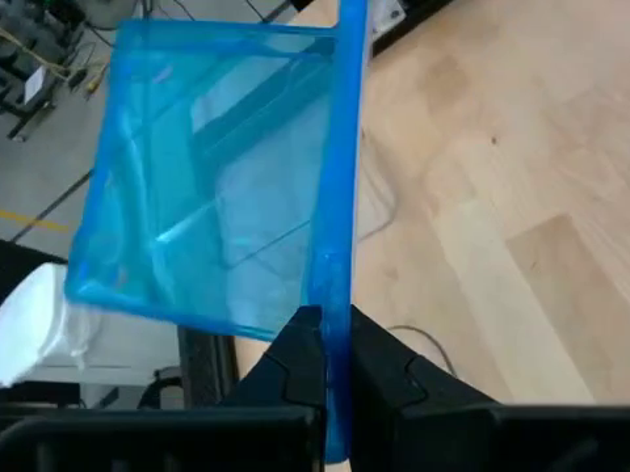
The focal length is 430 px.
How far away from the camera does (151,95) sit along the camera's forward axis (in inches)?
9.54

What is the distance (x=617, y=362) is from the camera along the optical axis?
296 mm

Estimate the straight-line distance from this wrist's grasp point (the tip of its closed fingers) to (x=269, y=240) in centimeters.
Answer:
10.1

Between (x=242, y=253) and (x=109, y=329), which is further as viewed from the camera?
(x=109, y=329)

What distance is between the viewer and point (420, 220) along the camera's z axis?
0.411 metres

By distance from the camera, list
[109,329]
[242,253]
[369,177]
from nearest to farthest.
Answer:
[242,253]
[369,177]
[109,329]

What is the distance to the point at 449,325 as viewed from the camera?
0.363 metres

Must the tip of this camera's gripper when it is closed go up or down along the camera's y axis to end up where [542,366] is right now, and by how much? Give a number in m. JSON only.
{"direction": "down", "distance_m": 0.074}

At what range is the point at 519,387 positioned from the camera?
32.1 cm

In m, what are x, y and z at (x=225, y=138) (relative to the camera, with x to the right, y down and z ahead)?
(-0.050, -0.054, 0.231)

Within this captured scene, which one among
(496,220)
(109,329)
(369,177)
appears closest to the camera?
(496,220)

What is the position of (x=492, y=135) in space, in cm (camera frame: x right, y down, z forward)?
(16.1, -9.2, 40.1)

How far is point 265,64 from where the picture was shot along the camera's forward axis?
0.239 metres

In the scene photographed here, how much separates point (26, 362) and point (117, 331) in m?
0.289

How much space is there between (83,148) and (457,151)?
127.02 inches

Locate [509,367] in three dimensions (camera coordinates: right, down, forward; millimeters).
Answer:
(146, 99, 329)

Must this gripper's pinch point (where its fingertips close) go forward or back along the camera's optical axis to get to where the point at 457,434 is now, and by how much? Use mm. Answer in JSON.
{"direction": "back", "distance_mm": 67}

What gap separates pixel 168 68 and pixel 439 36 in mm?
342

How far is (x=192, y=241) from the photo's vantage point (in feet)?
0.710

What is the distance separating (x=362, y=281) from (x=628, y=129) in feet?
0.800

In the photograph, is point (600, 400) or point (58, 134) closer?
point (600, 400)

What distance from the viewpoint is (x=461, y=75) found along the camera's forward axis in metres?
0.442

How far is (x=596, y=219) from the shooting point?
0.333 m

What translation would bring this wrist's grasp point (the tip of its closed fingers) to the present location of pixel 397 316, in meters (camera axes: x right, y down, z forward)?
(0.072, 0.053, 0.281)

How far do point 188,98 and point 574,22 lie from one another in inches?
14.08

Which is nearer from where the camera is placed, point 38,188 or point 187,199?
point 187,199

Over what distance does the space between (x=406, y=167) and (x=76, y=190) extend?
2972 millimetres
